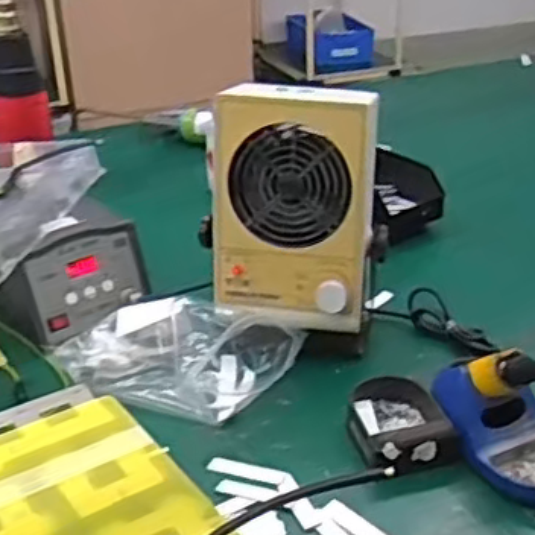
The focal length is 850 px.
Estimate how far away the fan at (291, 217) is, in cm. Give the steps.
Opposite edges: (295, 86), (284, 327)
Actual size ≈ 23.1 cm
Size in the image = √((295 − 284)² + (327 − 86)²) = 241 px
Depth = focal length × actual size / size in the image = 850 × 23.1 / 241 = 81.5 cm
